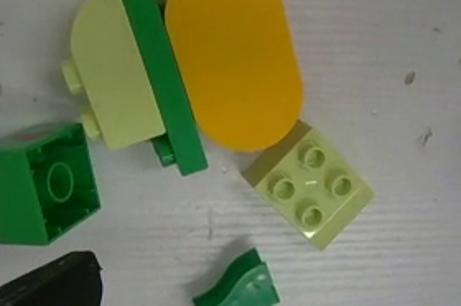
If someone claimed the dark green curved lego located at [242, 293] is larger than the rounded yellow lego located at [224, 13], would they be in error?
yes
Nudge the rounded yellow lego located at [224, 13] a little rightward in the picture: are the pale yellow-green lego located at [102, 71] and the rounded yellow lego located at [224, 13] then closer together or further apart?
further apart
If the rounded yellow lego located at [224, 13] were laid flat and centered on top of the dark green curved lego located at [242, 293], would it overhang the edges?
yes
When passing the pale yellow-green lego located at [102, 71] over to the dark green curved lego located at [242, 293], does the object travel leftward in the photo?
no
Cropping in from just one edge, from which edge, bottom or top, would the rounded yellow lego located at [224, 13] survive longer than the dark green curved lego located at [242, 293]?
bottom
